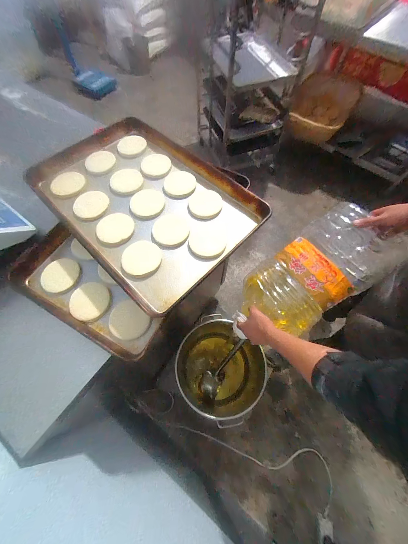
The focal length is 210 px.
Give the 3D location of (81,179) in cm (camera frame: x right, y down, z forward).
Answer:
(-36.4, -27.4, 62.9)

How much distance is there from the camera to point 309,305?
0.592 m

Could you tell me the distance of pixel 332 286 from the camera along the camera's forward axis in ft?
1.853

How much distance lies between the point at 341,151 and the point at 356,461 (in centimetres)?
197.2

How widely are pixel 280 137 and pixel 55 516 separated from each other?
209.3 cm

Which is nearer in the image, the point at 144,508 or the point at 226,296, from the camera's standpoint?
the point at 144,508

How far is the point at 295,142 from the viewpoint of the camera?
63.11 inches

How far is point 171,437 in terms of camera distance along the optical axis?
1009 mm

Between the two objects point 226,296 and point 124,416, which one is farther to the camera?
point 226,296

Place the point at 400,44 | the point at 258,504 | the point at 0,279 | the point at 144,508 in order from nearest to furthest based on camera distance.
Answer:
the point at 0,279 < the point at 144,508 < the point at 258,504 < the point at 400,44

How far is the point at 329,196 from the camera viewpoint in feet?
5.555

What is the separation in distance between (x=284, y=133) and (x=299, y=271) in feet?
4.566

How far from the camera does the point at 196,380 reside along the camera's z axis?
42.90 inches

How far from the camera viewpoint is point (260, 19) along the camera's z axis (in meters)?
1.283

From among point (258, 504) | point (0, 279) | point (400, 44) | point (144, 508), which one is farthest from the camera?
point (400, 44)

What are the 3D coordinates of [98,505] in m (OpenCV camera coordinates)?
(-0.301, 0.669, 0.607)

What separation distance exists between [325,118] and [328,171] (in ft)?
1.479

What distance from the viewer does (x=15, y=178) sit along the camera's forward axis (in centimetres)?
69.6

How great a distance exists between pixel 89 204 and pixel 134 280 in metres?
0.269

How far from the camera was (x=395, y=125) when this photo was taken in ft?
5.223

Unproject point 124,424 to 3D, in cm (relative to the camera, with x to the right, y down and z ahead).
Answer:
(-36.5, 70.3, 97.4)

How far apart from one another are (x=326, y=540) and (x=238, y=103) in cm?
224.4
